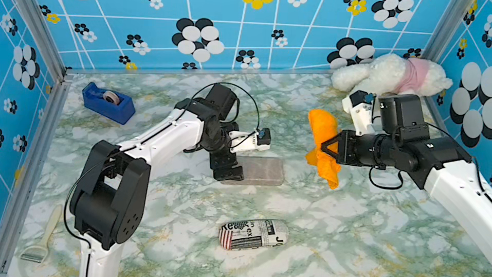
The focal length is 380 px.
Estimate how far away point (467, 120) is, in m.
1.05
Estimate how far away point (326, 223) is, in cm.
90.9
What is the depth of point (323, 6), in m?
1.09
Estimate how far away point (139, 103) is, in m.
1.15
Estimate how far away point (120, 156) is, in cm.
55.6
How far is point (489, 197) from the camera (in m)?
0.50
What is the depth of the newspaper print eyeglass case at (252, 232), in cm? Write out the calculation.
Real size: about 15.5 cm
Opposite edges: (219, 236), (286, 229)
Size in pixels = sqrt((286 - 219)^2 + (236 - 229)^2) = 67 px
Distance = focal length * real size / size in pixels = 380 * 15.5 / 67 = 87.9 cm
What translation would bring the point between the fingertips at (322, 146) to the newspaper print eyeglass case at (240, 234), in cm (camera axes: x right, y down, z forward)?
-17.3, 20.2, 4.2
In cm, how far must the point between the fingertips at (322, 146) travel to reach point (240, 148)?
17.5
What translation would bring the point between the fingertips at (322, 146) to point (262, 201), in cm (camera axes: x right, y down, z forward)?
-11.2, 15.0, 12.7
